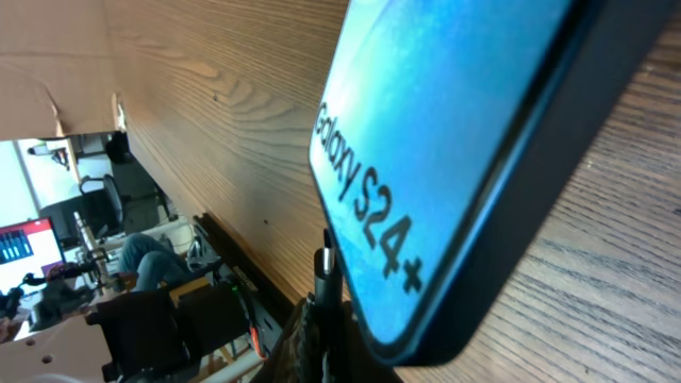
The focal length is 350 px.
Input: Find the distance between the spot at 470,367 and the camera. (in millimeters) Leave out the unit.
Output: 206
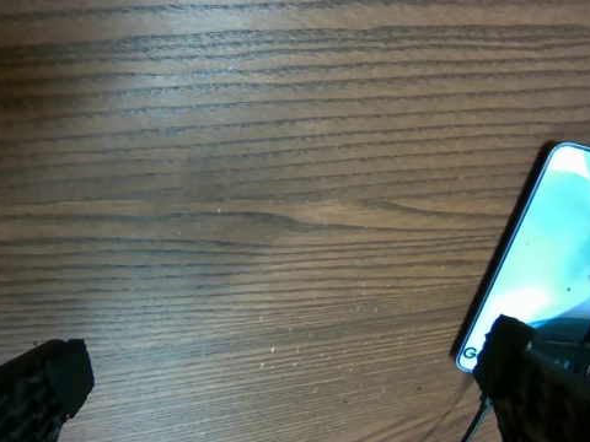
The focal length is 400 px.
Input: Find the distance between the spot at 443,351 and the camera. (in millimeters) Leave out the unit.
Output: 277
